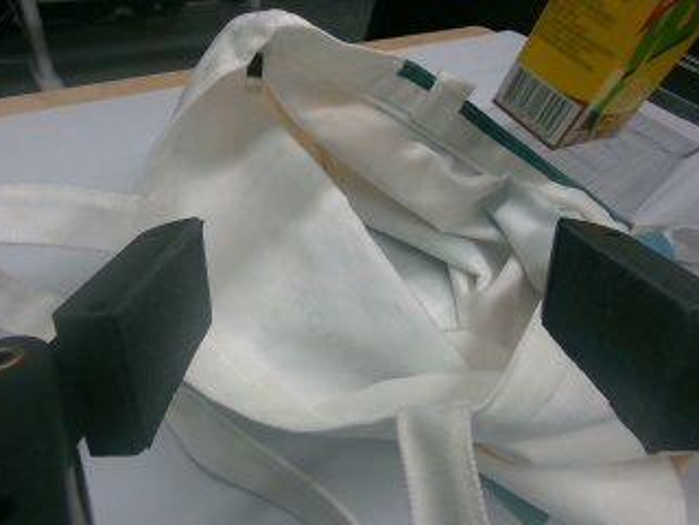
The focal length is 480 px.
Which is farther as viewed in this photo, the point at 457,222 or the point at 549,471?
the point at 457,222

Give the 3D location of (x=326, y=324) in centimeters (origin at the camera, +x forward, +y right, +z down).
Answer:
(22.8, -1.1, 3.0)

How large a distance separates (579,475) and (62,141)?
1.292 feet

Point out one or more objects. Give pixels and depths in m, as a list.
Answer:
- handle strap [25,215]: 0.175 m

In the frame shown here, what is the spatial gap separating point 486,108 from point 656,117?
0.21 metres

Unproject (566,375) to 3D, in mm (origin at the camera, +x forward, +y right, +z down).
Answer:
(185, 85, 44)

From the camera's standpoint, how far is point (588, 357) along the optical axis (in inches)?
3.78

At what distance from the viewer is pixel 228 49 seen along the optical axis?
0.714 feet

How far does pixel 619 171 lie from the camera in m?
0.39

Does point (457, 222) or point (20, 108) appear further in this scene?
point (20, 108)

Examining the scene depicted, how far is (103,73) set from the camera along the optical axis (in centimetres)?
158.7

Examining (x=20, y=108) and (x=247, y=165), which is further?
(x=20, y=108)

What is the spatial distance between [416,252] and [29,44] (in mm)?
1663

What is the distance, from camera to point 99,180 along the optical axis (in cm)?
33.0

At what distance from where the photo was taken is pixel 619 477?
207 mm

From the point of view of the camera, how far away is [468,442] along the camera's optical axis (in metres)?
0.13

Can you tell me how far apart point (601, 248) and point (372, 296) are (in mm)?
138

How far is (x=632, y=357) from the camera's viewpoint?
84 mm
